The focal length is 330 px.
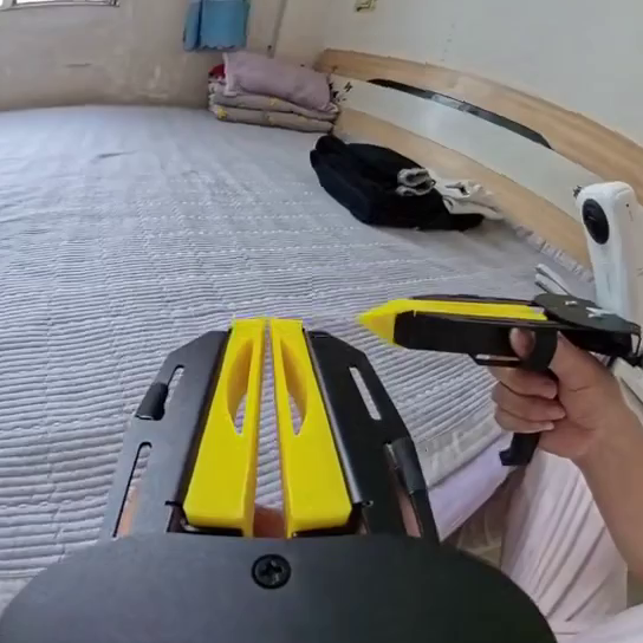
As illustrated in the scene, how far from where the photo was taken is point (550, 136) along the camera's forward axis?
90.4cm

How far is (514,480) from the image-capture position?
0.399 m

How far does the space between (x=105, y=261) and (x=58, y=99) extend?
1788 mm

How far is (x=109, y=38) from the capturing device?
1147 mm

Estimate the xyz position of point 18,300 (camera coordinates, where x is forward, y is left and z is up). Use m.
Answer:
(0.304, 0.376, 0.023)

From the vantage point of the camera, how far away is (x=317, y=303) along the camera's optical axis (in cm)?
47.4

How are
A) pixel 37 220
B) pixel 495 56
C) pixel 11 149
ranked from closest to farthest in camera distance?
pixel 37 220
pixel 11 149
pixel 495 56

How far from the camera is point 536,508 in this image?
1.211 ft

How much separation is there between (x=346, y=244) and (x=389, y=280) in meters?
0.128

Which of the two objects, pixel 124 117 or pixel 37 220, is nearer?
pixel 37 220

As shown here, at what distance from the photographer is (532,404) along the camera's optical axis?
0.188m

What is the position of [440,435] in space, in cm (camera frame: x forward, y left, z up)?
(35.0, -13.4, -12.7)

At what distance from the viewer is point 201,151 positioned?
0.945 meters

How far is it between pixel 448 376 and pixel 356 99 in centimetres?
168.8

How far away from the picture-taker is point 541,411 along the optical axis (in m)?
0.186

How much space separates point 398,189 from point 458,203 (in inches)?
10.07

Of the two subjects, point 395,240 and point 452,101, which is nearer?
point 395,240

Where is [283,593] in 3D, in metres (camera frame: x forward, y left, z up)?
(0.043, 0.005, -0.044)

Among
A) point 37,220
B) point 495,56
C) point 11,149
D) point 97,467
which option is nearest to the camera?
point 97,467

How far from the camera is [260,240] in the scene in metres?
0.575

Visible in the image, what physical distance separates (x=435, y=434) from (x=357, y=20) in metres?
2.166

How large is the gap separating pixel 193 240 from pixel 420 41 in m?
1.540

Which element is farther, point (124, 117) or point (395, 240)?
point (124, 117)
